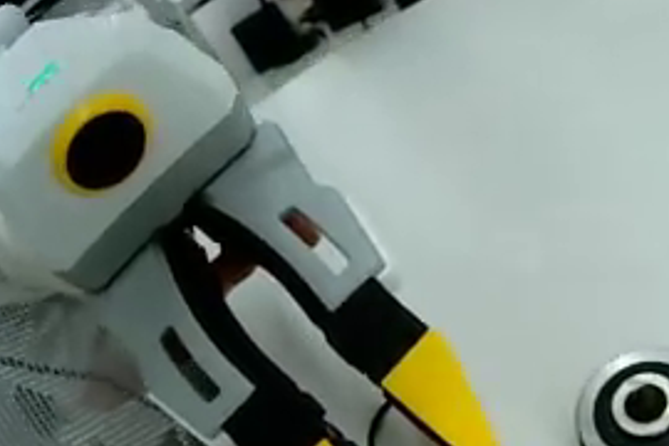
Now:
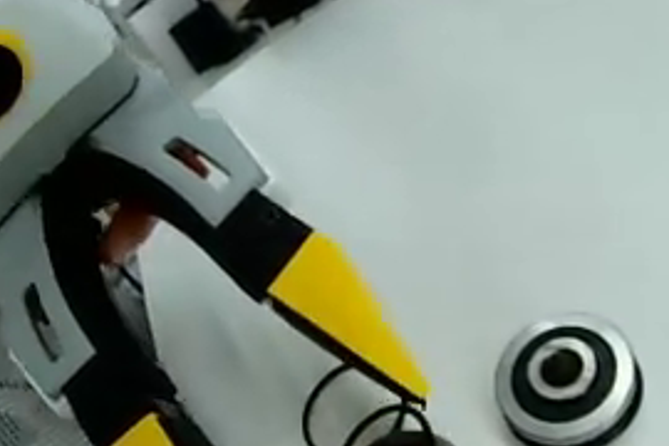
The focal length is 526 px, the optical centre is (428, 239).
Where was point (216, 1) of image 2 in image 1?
[279, 2]
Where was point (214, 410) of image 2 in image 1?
hidden
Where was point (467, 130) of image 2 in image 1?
[547, 153]
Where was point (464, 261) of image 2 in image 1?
[544, 287]
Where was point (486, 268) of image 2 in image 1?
[567, 296]
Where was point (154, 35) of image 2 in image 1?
[216, 32]
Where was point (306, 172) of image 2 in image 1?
[379, 184]
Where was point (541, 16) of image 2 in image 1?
[619, 40]
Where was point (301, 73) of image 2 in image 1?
[372, 82]
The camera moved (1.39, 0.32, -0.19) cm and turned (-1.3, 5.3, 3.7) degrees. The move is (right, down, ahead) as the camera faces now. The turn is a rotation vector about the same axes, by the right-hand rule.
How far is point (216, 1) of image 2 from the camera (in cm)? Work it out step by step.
Same point in image 1: (279, 2)
Lens distortion: too large to triangulate
Depth by eye ~ 318.8 cm
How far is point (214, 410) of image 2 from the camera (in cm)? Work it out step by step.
Same point in image 1: hidden, so can't triangulate
Depth by eye ~ 21.2 cm
